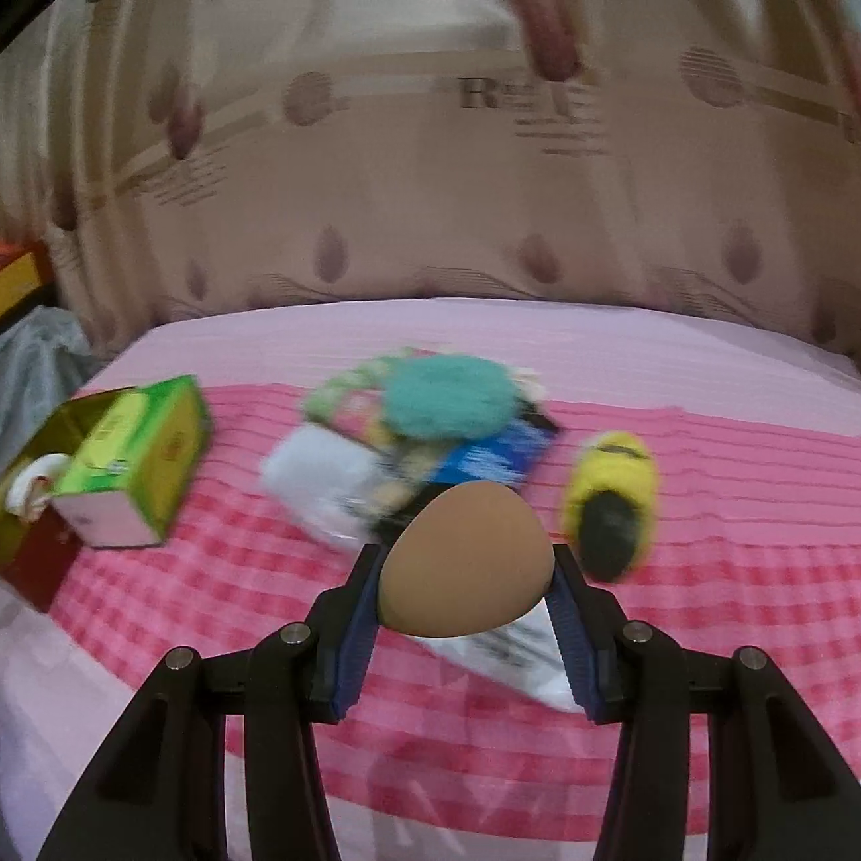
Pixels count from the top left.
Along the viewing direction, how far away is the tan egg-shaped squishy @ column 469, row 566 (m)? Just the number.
0.096
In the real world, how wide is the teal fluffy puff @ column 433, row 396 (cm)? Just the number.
7.9
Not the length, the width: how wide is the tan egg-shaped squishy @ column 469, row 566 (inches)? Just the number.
1.7
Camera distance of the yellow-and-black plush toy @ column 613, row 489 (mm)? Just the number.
207
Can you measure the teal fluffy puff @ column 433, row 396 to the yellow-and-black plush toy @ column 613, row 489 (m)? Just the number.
0.112
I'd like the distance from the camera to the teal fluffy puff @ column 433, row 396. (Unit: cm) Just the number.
23.1
